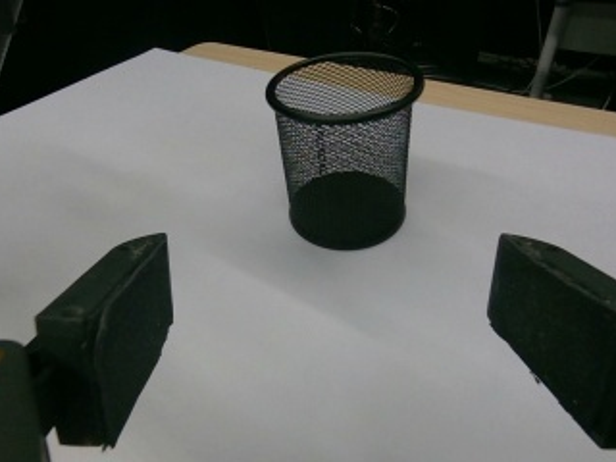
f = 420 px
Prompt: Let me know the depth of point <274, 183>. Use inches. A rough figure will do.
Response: 13 in.

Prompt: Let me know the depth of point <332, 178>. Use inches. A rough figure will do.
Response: 9 in.

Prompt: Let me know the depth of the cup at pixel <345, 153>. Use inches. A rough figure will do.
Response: 9 in.

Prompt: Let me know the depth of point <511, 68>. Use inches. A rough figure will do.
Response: 74 in.

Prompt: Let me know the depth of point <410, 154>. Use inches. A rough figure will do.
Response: 14 in.

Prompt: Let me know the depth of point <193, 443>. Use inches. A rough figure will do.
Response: 8 in.

